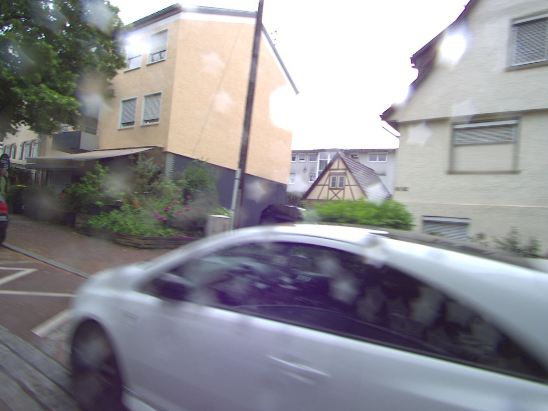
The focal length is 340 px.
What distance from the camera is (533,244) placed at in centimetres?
827

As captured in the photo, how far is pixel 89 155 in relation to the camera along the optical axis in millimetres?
15707

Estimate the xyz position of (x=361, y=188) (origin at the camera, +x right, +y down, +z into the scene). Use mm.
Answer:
(6097, -1114, 23373)

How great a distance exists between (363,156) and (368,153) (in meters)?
0.60

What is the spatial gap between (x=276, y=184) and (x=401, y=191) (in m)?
11.8

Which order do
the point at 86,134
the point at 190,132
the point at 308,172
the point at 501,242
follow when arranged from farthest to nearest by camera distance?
the point at 308,172 > the point at 86,134 > the point at 190,132 > the point at 501,242

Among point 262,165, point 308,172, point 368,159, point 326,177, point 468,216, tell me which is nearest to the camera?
point 468,216

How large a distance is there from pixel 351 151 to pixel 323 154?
3.30 metres

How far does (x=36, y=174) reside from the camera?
22.1 metres

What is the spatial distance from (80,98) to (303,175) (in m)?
31.8

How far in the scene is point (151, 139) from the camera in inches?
609

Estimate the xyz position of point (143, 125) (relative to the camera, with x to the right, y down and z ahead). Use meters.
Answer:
(-6.12, -3.61, 16.07)

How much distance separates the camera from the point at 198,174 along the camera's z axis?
1412cm

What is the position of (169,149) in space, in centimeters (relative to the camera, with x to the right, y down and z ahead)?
(-455, -232, 1488)

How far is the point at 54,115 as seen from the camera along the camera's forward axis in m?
11.6

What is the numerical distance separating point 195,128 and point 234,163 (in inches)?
122

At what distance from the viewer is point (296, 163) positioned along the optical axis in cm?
4238

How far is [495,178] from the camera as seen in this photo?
9.04m

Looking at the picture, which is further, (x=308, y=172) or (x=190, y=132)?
(x=308, y=172)

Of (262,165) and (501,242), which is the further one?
(262,165)

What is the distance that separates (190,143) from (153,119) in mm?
1937

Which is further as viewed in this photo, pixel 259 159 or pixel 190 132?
pixel 259 159

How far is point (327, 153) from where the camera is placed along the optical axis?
131 ft
